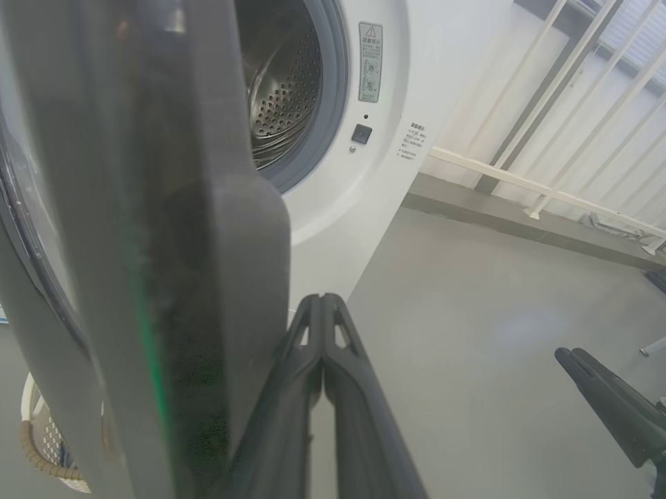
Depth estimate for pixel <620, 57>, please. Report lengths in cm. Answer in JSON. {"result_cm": 123.5}
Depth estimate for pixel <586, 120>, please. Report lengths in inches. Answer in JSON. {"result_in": 52.1}
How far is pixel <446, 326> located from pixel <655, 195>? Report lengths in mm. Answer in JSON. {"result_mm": 1592}
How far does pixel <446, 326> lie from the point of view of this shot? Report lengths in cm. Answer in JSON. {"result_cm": 95.1}
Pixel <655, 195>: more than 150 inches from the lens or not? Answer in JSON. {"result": false}
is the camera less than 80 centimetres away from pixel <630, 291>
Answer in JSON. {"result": false}
